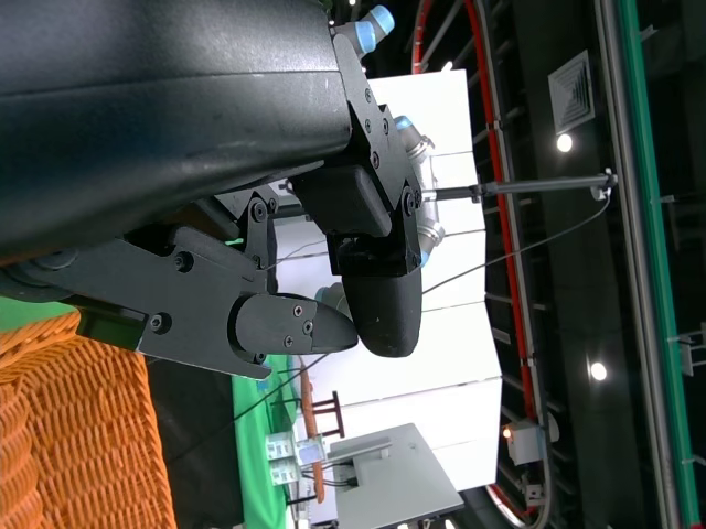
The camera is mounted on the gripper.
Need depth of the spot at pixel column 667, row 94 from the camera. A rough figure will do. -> ~94 in
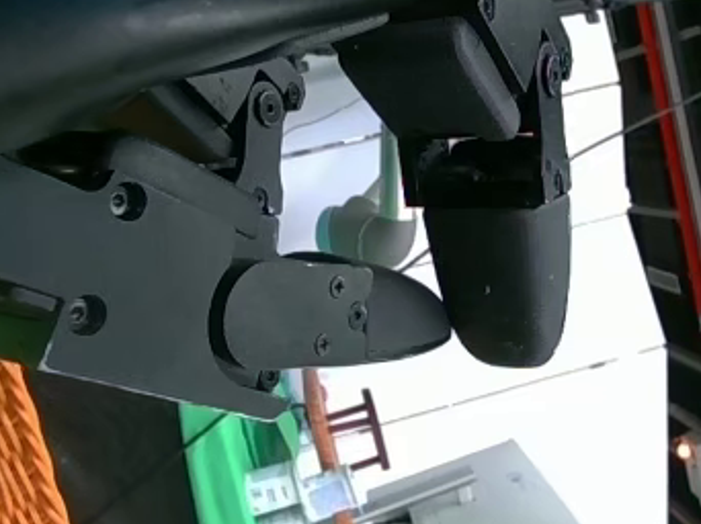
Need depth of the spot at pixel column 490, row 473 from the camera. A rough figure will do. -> ~64 in
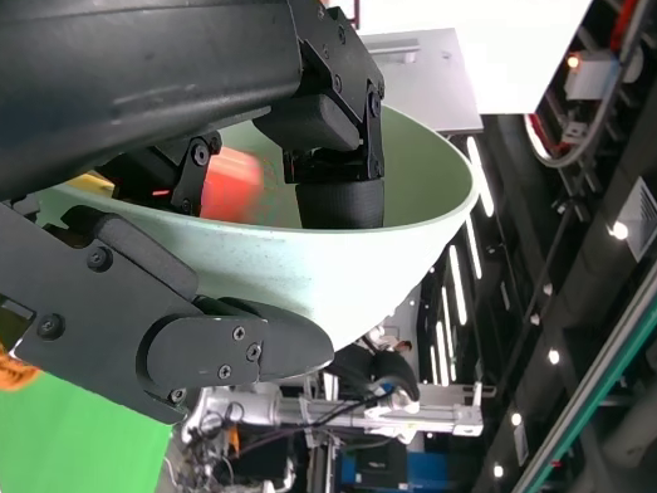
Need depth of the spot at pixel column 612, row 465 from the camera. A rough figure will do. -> ~175 in
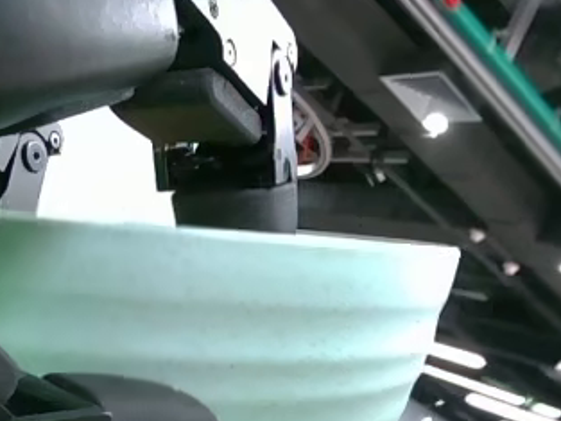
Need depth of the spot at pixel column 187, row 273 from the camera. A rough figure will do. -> ~4 in
